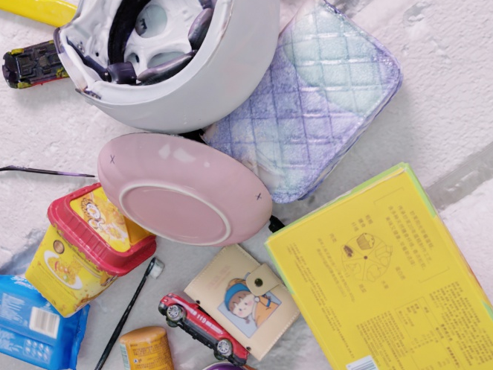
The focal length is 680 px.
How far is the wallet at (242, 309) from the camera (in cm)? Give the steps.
Edges: (206, 264), (282, 335)
Physical span ~ 11.7 cm
Span in the image = sqrt((282 - 206)**2 + (335 - 264)**2) = 104 px
Distance = focal length * physical span / span in the image = 680 * 11.7 / 104 = 76.5 cm
